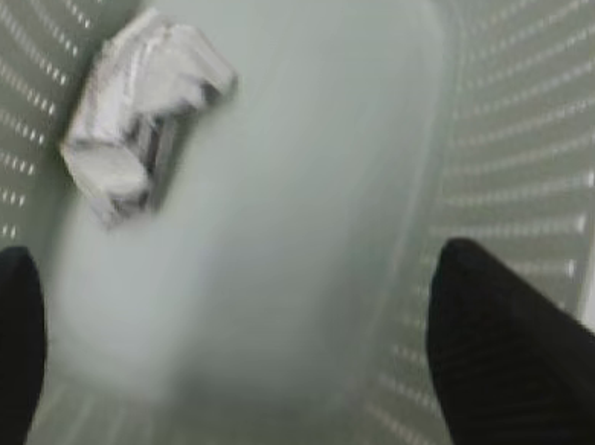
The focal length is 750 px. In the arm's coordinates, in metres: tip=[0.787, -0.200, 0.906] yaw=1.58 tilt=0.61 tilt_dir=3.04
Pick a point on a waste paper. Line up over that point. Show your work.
Waste paper: pixel (142, 113)
Spot straight below the gripper: (208, 293)
Error right in the image: about -0.022 m
Error up in the image: about 0.058 m
Image right, in the arm's axes = (cos(yaw), sin(yaw)) = (cos(1.58), sin(1.58)) = (-0.009, 1.000)
Image up, in the arm's axes = (-sin(yaw), cos(yaw)) = (-1.000, -0.009)
Move = error right * image right + error up * image up = -0.022 * (-0.009, 1.000) + 0.058 * (-1.000, -0.009) = (-0.058, -0.023) m
Goal = tip + move = (0.787, -0.200) + (-0.058, -0.023) = (0.729, -0.223) m
Length of the move = sqrt((-0.058)^2 + (-0.023)^2) = 0.062 m
Already lined up (within 0.02 m)? 0.062 >= 0.02, so no
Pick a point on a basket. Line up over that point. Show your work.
Basket: pixel (522, 204)
Spot straight below the gripper: (208, 293)
Error right in the image: about 0.080 m
Error up in the image: about 0.022 m
Image right, in the arm's axes = (cos(yaw), sin(yaw)) = (cos(1.58), sin(1.58)) = (-0.009, 1.000)
Image up, in the arm's axes = (-sin(yaw), cos(yaw)) = (-1.000, -0.009)
Move = error right * image right + error up * image up = 0.080 * (-0.009, 1.000) + 0.022 * (-1.000, -0.009) = (-0.023, 0.080) m
Goal = tip + move = (0.787, -0.200) + (-0.023, 0.080) = (0.764, -0.120) m
Length of the move = sqrt((-0.023)^2 + 0.080^2) = 0.083 m
Already lined up (within 0.02 m)? 0.083 >= 0.02, so no
